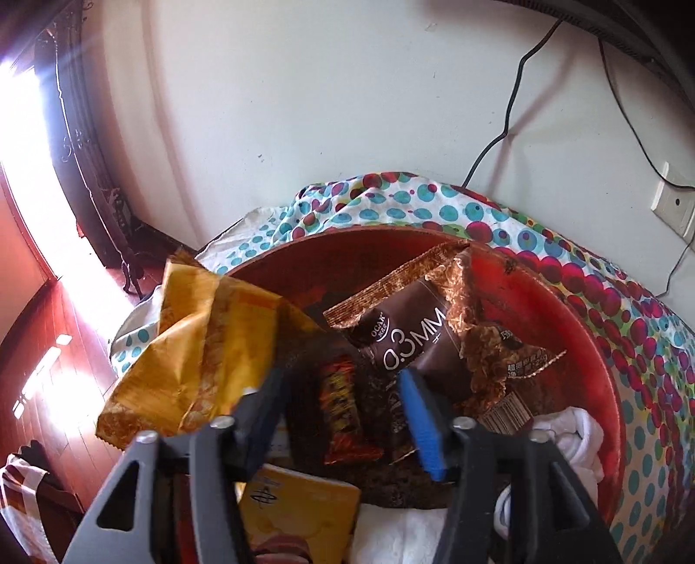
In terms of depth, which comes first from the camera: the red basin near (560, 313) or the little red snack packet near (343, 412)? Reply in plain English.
Between the red basin near (560, 313) and the little red snack packet near (343, 412), the one that comes first in depth is the little red snack packet.
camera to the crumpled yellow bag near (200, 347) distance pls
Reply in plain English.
The z-distance from the camera to the crumpled yellow bag near (200, 347) is 12 centimetres.
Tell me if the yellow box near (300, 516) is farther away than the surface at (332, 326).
no
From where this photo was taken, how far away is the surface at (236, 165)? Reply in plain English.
The surface at (236, 165) sits 59 centimetres from the camera.
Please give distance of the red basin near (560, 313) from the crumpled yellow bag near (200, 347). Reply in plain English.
Going straight from the red basin near (560, 313) to the crumpled yellow bag near (200, 347) covers 24 centimetres.
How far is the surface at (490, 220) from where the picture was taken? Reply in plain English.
The depth of the surface at (490, 220) is 28 centimetres.
